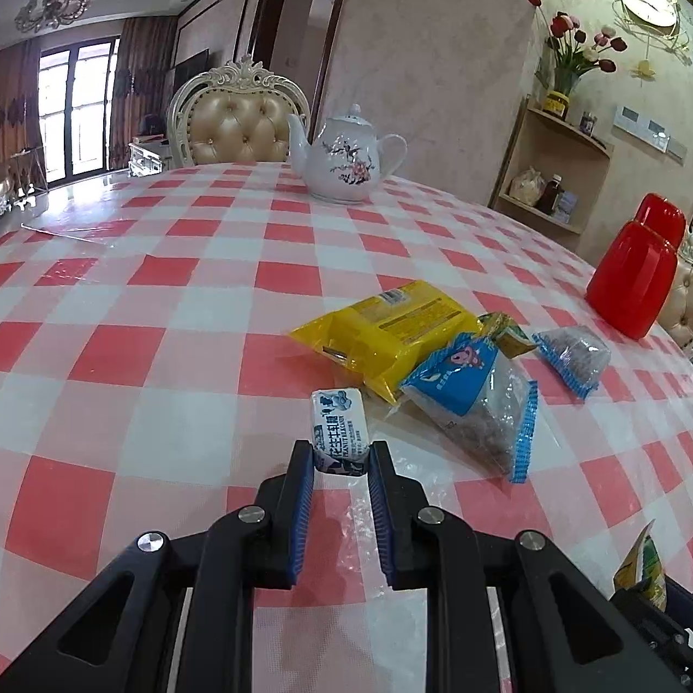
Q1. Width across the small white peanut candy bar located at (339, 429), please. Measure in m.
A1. 0.020 m

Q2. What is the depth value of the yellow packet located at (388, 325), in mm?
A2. 186 mm

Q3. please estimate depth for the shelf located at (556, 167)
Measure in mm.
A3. 873 mm

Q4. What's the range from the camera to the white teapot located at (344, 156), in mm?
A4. 425 mm

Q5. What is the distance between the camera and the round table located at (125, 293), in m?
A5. 0.223 m

